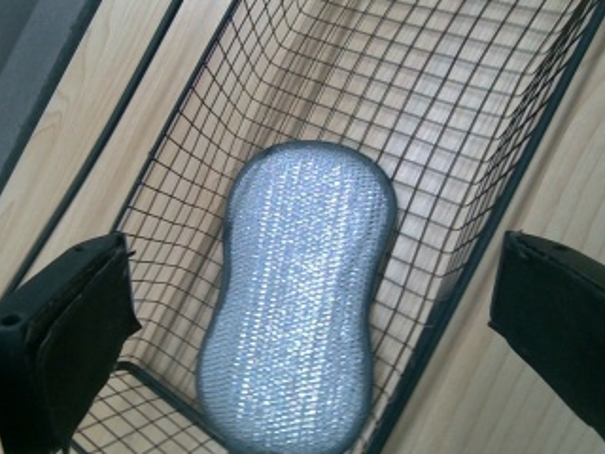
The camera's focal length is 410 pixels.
Measured in 3D, the distance from the point at (159, 386) to the point at (439, 261) is 7 inches.
Of the sponge at (295, 303) and the point at (333, 48), the camera is farther from the point at (333, 48).
Looking through the camera, the basket at (471, 256) is about 6 inches away.
Straight-line distance, the sponge at (295, 303) to the basket at (471, 256): 4 inches.
